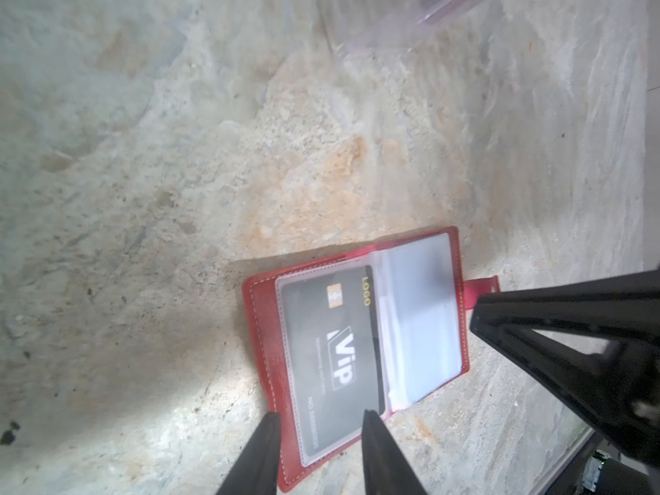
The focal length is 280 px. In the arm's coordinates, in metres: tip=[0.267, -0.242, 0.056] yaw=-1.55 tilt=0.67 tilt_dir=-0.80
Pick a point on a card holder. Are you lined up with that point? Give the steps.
Card holder: pixel (269, 346)
Spot straight below the gripper: (270, 374)
Gap right in the image ≈ -0.001 m
Gap up in the image ≈ 0.013 m
Image right, in the arm's axes = (cos(yaw), sin(yaw)) = (cos(-1.55), sin(-1.55)) = (0.021, -1.000)
Image up, in the arm's axes = (-sin(yaw), cos(yaw)) = (1.000, 0.021)
Move = gap right × image right + gap up × image up = -0.001 × (0.021, -1.000) + 0.013 × (1.000, 0.021) = (0.013, 0.001) m
New position = tip + move = (0.267, -0.242) + (0.013, 0.001) = (0.280, -0.241) m
Length of the move = √(0.013² + 0.001²) = 0.013 m
Lined up (within 0.02 m)? 0.013 < 0.02, so yes
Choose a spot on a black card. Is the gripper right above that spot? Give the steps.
Black card: pixel (337, 346)
Spot straight below the gripper: (270, 374)
Gap right in the image ≈ 0.038 m
Gap up in the image ≈ 0.007 m
Image right, in the arm's axes = (cos(yaw), sin(yaw)) = (cos(-1.55), sin(-1.55)) = (0.021, -1.000)
Image up, in the arm's axes = (-sin(yaw), cos(yaw)) = (1.000, 0.021)
Move = gap right × image right + gap up × image up = 0.038 × (0.021, -1.000) + 0.007 × (1.000, 0.021) = (0.008, -0.038) m
New position = tip + move = (0.267, -0.242) + (0.008, -0.038) = (0.275, -0.280) m
Length of the move = √(0.008² + (-0.038)²) = 0.039 m
Lined up (within 0.02 m)? 0.039 ≥ 0.02, so no
